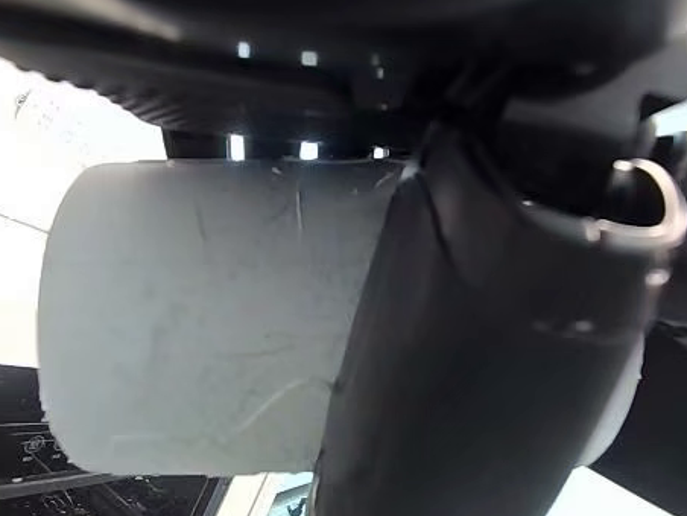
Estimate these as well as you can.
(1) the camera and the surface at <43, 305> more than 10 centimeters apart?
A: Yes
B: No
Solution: B
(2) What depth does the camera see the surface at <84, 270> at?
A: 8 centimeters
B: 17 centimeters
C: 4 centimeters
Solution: A
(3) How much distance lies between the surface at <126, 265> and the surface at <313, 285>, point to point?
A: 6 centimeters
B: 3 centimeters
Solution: B
